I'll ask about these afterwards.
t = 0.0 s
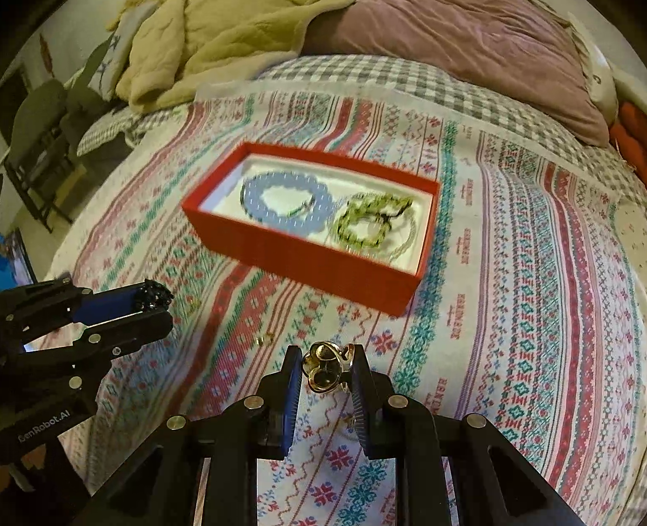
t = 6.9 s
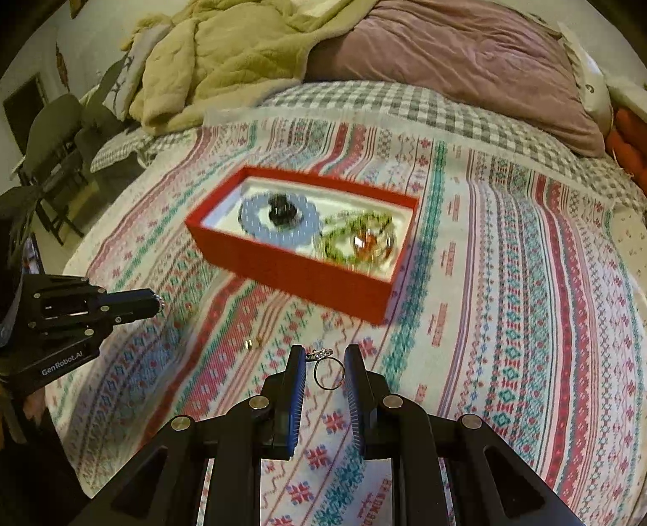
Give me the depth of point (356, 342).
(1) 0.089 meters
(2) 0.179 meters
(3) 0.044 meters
(2) 0.179 meters
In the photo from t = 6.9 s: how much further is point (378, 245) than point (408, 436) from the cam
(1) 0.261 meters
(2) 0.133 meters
(2) 0.133 meters
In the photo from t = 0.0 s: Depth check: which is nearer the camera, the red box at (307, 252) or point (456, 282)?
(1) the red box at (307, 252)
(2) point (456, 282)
(1) the red box at (307, 252)
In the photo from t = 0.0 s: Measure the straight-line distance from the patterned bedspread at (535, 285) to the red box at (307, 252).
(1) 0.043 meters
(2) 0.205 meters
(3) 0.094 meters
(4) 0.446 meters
(2) 0.205 meters
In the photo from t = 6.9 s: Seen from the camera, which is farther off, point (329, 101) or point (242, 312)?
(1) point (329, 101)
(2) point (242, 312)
(1) point (329, 101)
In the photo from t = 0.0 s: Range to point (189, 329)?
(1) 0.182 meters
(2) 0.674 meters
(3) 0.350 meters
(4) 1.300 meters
(1) 0.182 meters
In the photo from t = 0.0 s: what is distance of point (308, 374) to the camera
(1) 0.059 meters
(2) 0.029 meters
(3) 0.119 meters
(3) 0.119 meters
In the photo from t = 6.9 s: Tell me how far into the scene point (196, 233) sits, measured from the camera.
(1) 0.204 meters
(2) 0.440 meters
(1) 0.204 meters
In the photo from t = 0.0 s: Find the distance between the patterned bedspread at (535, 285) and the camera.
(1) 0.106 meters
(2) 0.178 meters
(2) 0.178 meters
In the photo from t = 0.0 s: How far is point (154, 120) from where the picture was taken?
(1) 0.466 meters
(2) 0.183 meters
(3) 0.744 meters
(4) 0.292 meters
(1) 0.466 meters
